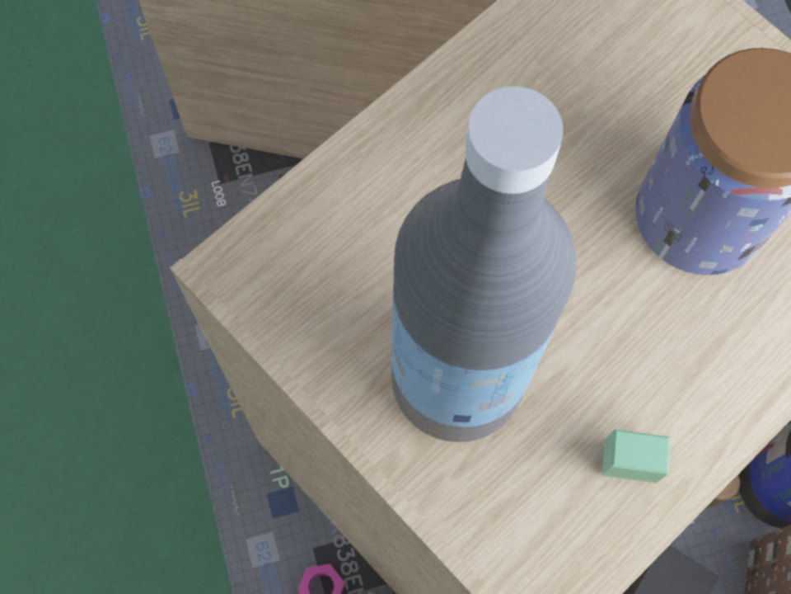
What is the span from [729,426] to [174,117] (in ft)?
2.61

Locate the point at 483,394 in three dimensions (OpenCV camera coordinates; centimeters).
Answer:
(4.1, 4.6, 52.7)

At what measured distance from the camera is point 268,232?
2.195 ft

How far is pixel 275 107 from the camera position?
1.12 m

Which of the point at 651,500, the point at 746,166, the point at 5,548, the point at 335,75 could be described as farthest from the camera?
the point at 5,548

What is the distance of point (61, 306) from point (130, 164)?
0.27 meters

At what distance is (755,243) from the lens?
61.8cm

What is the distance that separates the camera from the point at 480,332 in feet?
1.46

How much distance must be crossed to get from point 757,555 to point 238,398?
0.52 meters

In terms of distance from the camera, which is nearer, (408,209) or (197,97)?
(408,209)

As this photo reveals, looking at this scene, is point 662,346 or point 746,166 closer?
point 746,166

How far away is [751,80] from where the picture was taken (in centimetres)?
55.5

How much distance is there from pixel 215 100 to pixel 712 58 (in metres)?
0.57

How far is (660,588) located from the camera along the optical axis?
102.2 centimetres

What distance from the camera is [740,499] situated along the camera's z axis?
1107mm

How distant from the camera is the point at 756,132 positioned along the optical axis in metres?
0.55

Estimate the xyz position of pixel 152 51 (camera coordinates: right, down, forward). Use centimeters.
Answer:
(-27.5, -27.7, 126.8)

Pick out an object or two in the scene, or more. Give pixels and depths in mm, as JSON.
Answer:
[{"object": "jar", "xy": [723, 167], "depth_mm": 547}, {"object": "bottle", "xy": [482, 274], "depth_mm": 422}]
